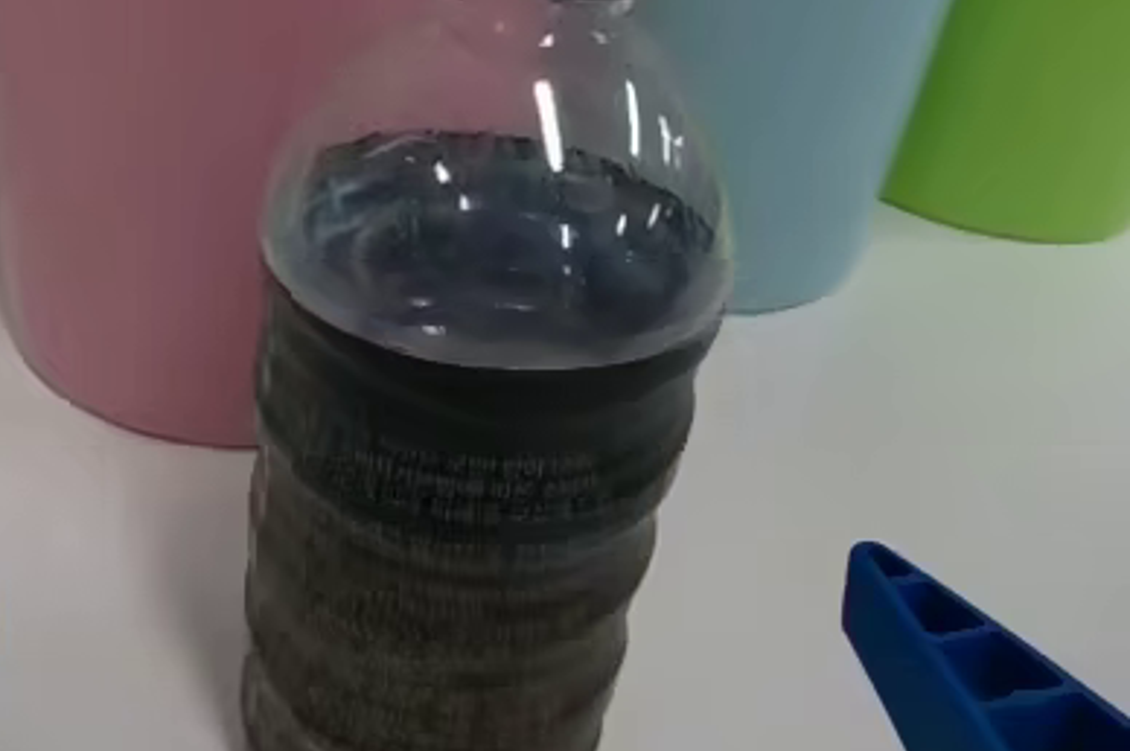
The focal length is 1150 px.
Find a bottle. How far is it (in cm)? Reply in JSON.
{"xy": [490, 295], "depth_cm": 14.0}
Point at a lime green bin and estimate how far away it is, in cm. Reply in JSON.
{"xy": [1026, 100], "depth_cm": 41.3}
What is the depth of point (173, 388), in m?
0.29
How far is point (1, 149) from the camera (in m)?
0.29
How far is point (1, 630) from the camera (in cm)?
24.5
